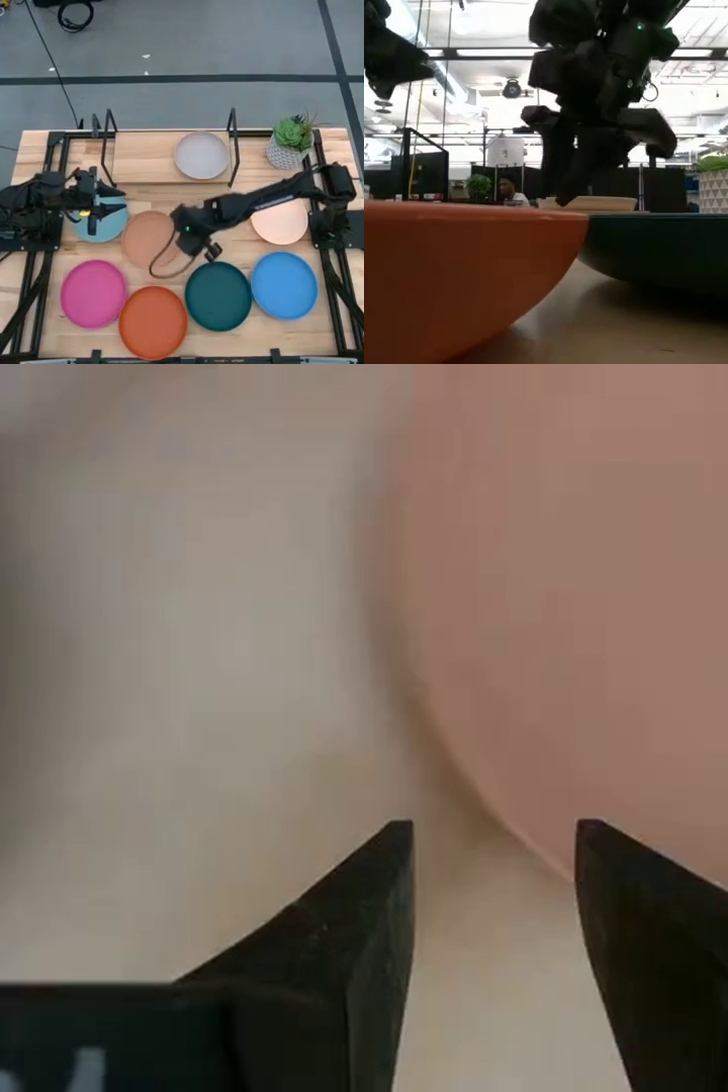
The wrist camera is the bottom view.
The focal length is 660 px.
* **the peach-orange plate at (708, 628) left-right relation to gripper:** right
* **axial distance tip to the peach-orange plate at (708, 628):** 80 millimeters
